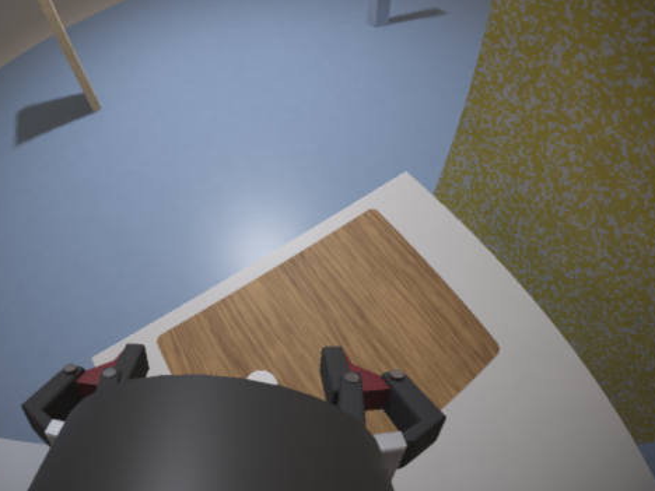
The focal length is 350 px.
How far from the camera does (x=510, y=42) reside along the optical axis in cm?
40.5

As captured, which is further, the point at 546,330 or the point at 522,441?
the point at 546,330

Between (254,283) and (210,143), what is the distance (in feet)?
4.05

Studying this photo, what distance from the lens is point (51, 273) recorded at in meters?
1.10

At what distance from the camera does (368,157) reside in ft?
4.75

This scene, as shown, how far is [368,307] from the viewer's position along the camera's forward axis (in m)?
0.43

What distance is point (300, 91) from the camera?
169.5cm

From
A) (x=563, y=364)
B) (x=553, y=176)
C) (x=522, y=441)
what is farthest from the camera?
(x=553, y=176)

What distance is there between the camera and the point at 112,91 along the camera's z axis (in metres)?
1.76

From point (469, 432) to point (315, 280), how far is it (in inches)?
10.76

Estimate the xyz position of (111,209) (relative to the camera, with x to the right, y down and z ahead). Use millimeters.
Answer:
(-905, -156, 1272)

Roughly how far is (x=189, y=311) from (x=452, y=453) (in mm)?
368

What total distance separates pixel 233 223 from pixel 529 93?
1059mm

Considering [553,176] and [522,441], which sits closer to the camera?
[522,441]

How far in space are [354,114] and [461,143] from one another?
1.09 meters

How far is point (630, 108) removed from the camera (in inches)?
12.10

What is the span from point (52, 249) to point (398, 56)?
84.87 inches

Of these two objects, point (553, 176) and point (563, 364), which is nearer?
point (563, 364)

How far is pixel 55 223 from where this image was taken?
122.5 cm

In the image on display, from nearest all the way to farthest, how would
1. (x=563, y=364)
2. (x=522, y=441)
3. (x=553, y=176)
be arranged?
(x=522, y=441), (x=563, y=364), (x=553, y=176)

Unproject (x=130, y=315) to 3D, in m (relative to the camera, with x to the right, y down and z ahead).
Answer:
(-0.659, 0.244, 1.039)

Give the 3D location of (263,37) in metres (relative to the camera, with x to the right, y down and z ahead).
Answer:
(-0.378, -1.418, 2.063)

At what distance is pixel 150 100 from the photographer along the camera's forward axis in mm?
1685
